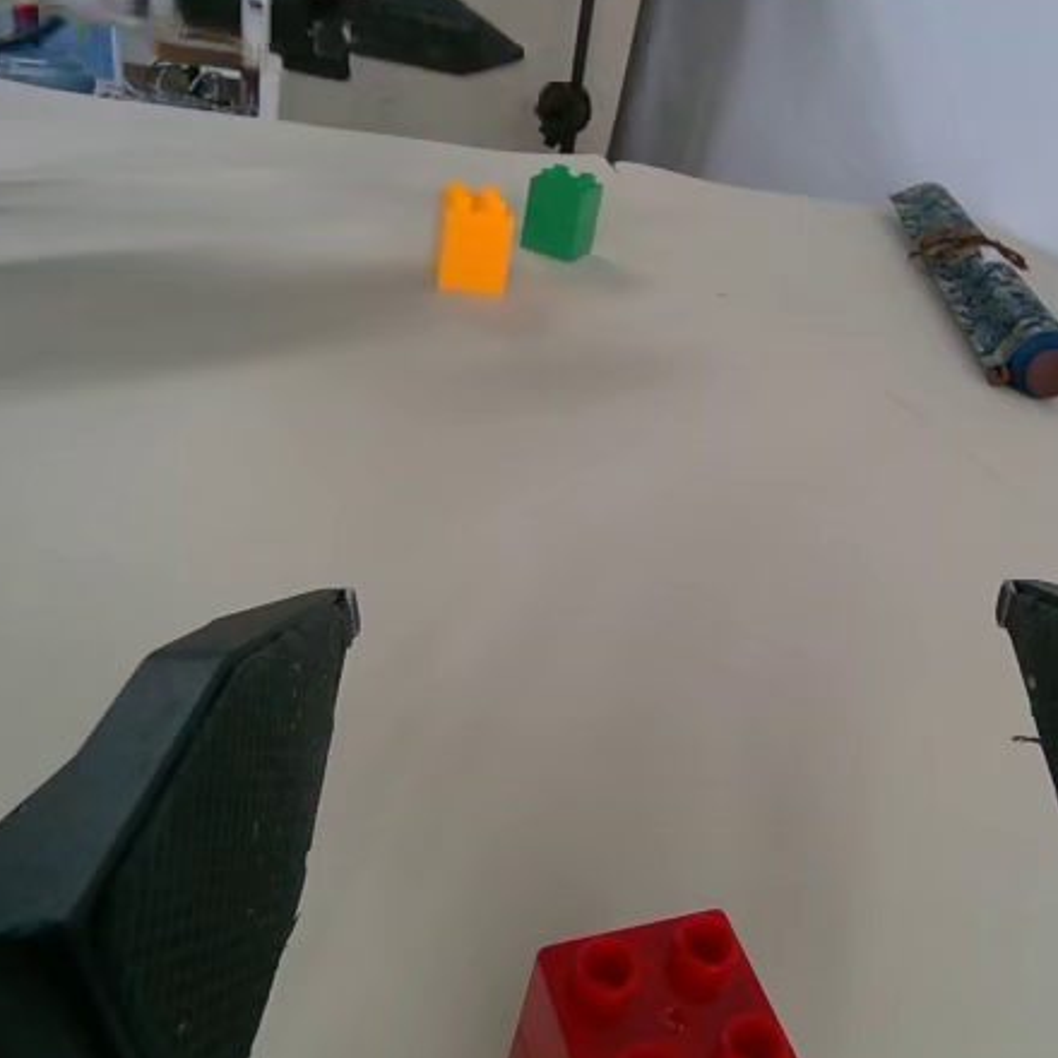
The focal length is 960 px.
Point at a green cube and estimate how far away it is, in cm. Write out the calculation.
Pixel: (566, 195)
Endpoints: (553, 256), (570, 171)
Apparent size = sqrt((570 - 553)^2 + (256 - 171)^2) = 87 px
Real size: about 4.4 cm
Distance from the camera = focal length * real size / apparent size = 960 * 4.4 / 87 = 48.6 cm
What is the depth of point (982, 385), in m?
0.494
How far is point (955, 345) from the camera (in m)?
0.538
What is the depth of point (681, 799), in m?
0.213
